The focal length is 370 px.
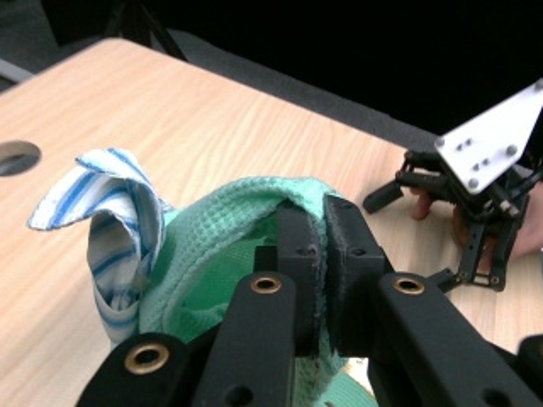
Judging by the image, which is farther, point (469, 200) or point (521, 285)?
point (521, 285)

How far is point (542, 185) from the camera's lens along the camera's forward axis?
313mm

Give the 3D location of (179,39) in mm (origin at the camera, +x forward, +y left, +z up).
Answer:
(1815, 453, 804)

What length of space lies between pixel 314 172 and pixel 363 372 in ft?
0.69

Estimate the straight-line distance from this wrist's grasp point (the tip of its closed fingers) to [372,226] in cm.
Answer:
27.1

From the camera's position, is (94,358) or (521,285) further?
(521,285)

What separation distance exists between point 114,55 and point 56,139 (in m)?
0.18

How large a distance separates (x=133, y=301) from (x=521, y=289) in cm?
36.2

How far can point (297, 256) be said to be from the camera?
78 millimetres

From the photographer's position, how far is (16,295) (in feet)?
0.89

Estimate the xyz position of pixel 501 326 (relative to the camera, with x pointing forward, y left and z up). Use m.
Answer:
(0.316, -0.203, -0.108)

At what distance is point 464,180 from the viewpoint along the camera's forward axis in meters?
0.26

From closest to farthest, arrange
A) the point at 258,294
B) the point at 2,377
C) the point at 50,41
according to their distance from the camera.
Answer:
the point at 258,294
the point at 2,377
the point at 50,41

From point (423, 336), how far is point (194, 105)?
0.43 m

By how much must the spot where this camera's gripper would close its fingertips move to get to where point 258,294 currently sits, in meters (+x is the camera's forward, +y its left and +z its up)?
(-0.045, 0.015, -0.009)

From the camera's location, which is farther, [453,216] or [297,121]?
[297,121]

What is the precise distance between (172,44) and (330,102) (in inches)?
27.82

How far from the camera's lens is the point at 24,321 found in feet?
0.85

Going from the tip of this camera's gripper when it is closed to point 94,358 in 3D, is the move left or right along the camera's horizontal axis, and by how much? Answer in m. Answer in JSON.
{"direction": "left", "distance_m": 0.133}

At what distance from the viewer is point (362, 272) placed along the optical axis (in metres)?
0.08

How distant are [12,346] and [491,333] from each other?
36.7 cm

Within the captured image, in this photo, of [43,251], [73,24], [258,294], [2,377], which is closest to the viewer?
[258,294]

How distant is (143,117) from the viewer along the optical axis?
0.42m

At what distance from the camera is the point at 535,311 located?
1.091ft

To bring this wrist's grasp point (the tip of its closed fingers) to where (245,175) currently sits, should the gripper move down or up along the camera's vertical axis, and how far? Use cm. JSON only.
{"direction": "up", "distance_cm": 3.7}

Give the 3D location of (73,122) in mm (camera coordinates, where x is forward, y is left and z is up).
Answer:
(397, 211, 86)

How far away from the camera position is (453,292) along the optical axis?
13.01 inches
